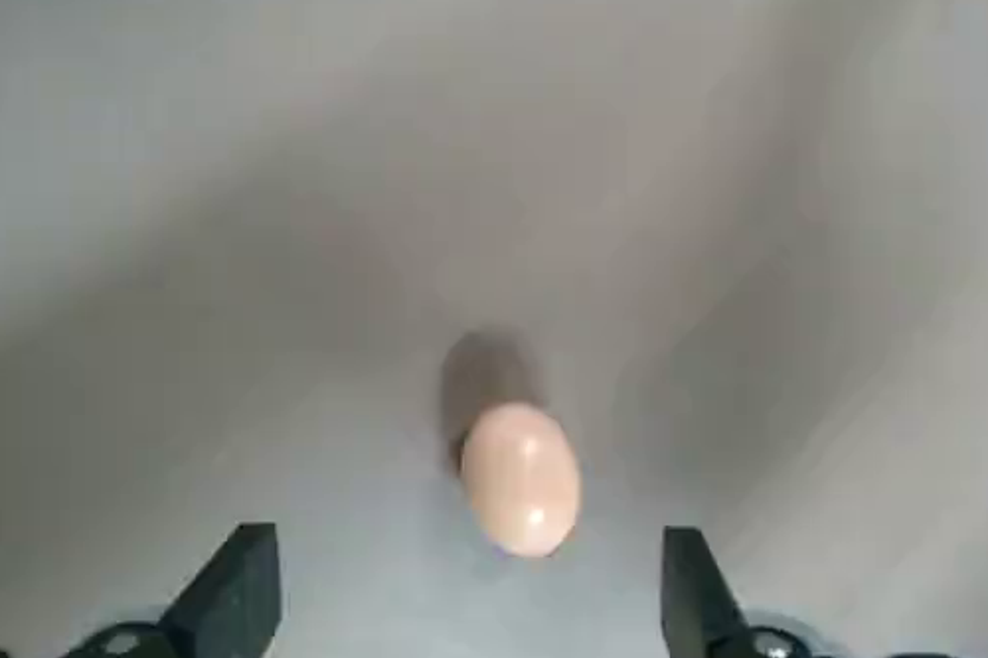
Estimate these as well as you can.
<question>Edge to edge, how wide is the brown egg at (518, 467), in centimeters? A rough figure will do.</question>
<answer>4</answer>
